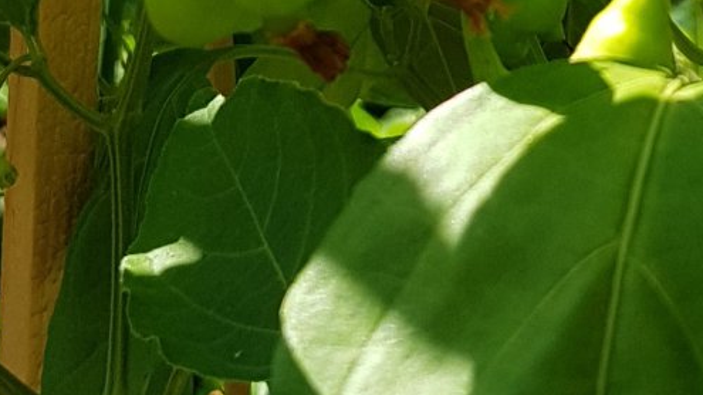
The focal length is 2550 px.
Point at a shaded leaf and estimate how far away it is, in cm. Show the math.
Pixel: (237, 223)
Opposite edges: (171, 361), (301, 90)
Apparent span = sqrt((301 - 171)^2 + (361 - 90)^2) = 301 px
True span: about 5.8 cm
Depth = focal length * true span / apparent span = 2550 * 5.8 / 301 = 49.1 cm
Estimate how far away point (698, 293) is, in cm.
38.0
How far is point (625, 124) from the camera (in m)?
0.392
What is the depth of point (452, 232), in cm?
38.5
